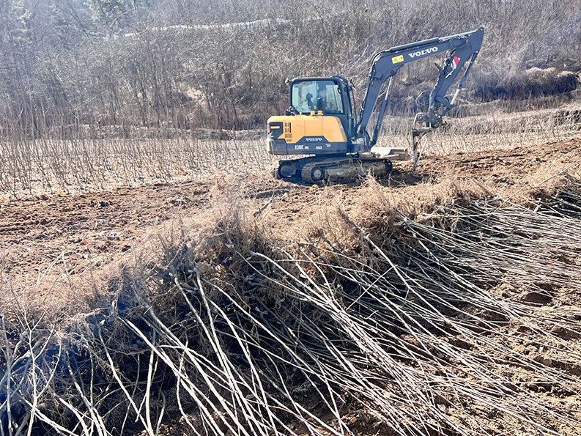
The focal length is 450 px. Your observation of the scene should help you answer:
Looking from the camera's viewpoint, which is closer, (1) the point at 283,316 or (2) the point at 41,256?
(1) the point at 283,316

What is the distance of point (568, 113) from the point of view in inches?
659

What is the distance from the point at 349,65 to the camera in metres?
28.0

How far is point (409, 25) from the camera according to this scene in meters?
31.1

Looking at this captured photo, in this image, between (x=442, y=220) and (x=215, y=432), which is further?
(x=442, y=220)

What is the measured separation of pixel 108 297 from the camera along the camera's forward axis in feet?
11.1

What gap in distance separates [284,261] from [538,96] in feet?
73.1

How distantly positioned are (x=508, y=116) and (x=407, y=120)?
3.66 meters

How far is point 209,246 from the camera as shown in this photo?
3879 mm

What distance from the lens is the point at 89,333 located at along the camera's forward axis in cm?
318

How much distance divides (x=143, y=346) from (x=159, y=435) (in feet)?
2.19

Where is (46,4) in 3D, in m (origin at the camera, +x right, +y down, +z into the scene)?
(-26.66, -23.37, 48.45)

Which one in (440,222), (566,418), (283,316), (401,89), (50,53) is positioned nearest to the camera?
(566,418)

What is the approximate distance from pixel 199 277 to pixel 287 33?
32630 mm

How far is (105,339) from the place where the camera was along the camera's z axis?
3.28m

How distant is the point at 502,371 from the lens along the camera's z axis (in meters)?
3.17

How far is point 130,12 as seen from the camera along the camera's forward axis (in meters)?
44.0

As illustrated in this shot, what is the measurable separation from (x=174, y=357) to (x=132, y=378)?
332mm

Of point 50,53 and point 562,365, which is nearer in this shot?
point 562,365

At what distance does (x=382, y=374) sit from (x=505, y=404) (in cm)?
84

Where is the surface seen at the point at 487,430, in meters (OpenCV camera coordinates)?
(1.21, 1.30, 2.79)

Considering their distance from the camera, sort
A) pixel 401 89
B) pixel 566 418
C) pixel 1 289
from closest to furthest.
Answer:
pixel 566 418
pixel 1 289
pixel 401 89

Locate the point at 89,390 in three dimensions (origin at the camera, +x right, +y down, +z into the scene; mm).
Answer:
(-1374, 1178, 3057)
